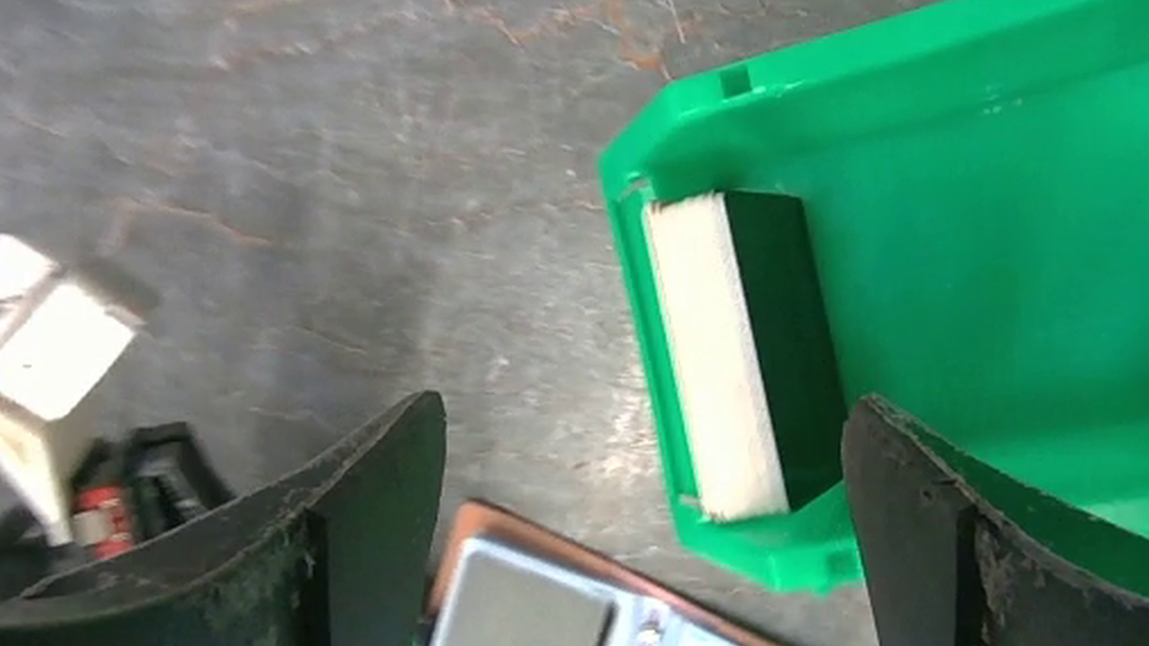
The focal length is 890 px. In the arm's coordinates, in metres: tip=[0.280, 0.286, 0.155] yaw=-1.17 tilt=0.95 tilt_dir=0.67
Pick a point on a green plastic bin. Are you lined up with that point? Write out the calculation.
Green plastic bin: at (1082, 180)
Spot straight below the gripper: (756, 382)
Error right in the image ≈ 0.083 m
Error up in the image ≈ 0.055 m
Image right, in the arm's axes = (cos(yaw), sin(yaw)) = (cos(-1.17), sin(-1.17)) = (0.390, -0.921)
Image up, in the arm's axes = (-sin(yaw), cos(yaw)) = (0.921, 0.390)
Move = error right * image right + error up * image up = 0.083 * (0.390, -0.921) + 0.055 * (0.921, 0.390) = (0.083, -0.055) m
Target = tip + move = (0.280, 0.286) + (0.083, -0.055) = (0.363, 0.231) m
Length of the move = sqrt(0.083^2 + (-0.055)^2) = 0.100 m
Lined up (within 0.02 m)? 0.100 >= 0.02, so no
